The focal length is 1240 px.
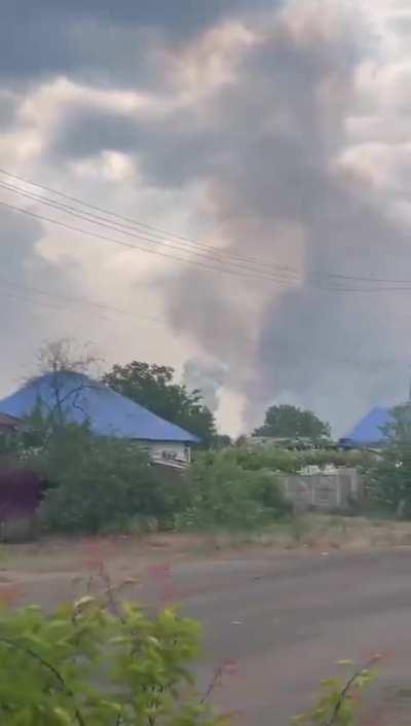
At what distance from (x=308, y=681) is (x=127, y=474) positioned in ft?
69.6

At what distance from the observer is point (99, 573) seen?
5.30 m

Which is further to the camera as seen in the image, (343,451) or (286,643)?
(343,451)

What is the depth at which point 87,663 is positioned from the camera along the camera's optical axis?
11.1ft

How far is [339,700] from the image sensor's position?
159 inches

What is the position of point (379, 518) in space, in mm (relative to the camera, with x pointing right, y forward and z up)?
(5563, 39688, -4972)

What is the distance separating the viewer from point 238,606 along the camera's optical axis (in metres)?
16.6

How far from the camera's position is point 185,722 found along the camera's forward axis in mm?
3701

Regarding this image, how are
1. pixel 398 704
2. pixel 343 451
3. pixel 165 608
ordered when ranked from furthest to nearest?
pixel 343 451, pixel 398 704, pixel 165 608

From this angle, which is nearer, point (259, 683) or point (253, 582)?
point (259, 683)

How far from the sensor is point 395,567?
22.5m

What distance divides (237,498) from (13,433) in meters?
6.61

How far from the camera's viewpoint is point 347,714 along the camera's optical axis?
4043 millimetres

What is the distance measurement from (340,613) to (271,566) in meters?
7.09

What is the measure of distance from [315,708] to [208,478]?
28.6m

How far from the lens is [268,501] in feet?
118

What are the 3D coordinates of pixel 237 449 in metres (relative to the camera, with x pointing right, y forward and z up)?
(1.17, 45.09, -3.15)

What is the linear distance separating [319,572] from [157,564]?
2.96 metres

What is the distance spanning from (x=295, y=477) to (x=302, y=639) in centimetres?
2795

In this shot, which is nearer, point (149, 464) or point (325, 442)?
point (149, 464)

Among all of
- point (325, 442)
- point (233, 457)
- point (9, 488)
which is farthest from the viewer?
point (325, 442)

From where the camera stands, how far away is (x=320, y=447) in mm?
63125

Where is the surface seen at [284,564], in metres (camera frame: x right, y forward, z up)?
(1.46, 23.08, -3.73)
